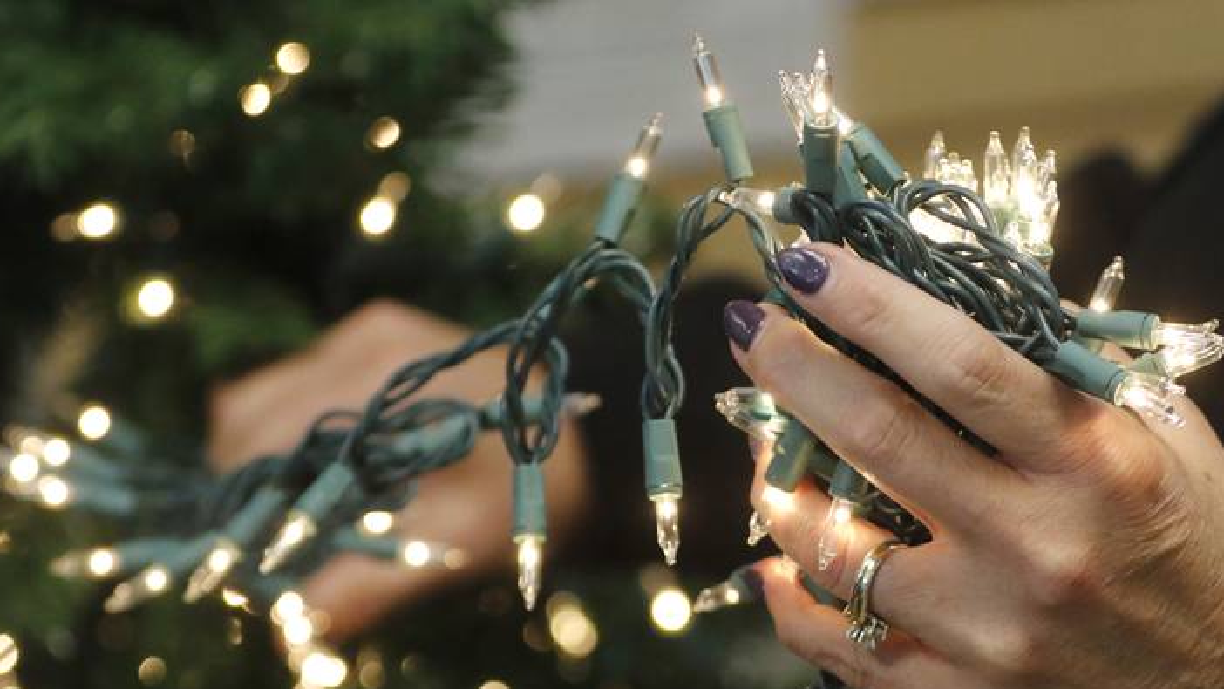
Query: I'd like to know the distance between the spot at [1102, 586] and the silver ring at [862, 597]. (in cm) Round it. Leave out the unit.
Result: 4
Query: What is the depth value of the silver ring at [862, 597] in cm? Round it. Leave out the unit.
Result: 40
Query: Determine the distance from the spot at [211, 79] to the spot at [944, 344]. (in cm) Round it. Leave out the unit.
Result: 24
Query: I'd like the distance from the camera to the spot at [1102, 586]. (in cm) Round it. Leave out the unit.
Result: 39
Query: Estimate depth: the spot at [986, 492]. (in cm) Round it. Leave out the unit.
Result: 38
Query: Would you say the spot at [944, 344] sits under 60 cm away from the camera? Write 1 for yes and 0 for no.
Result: 1
